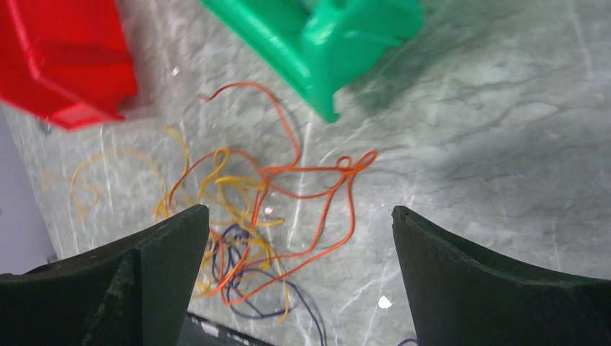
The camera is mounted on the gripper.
the red plastic bin @ <66, 68> sideways distance from gripper (centimeters; positive means right): -19
the green plastic bin @ <323, 42> lateral position vs fingertips (centimeters; positive means right): 1
fingertip plane to the red plastic bin @ <66, 68> (centimeters): 14
